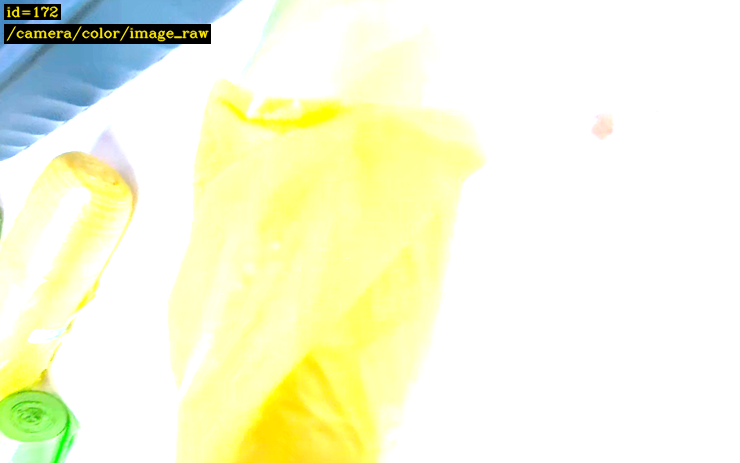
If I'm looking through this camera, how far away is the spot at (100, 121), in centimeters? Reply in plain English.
The distance from the camera to the spot at (100, 121) comes out to 22.4 cm.
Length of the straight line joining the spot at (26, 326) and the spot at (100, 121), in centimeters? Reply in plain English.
The vector from the spot at (26, 326) to the spot at (100, 121) has a length of 11.8 cm.
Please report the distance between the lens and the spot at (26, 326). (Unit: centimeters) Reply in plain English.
As far as I can tell, the spot at (26, 326) is 18.7 cm from the camera.
